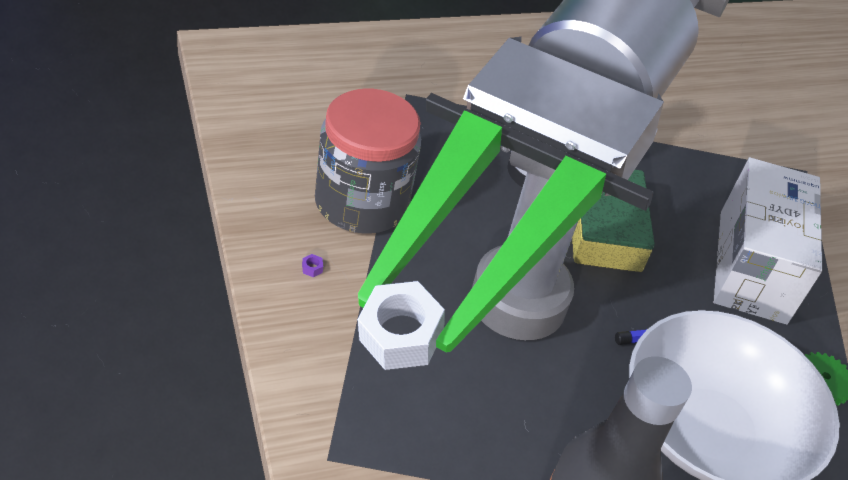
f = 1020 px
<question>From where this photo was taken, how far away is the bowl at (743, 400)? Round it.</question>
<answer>Approximately 80 cm</answer>
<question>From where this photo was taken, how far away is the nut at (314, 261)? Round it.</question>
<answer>Approximately 83 cm</answer>
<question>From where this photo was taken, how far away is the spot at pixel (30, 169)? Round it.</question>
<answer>Approximately 210 cm</answer>
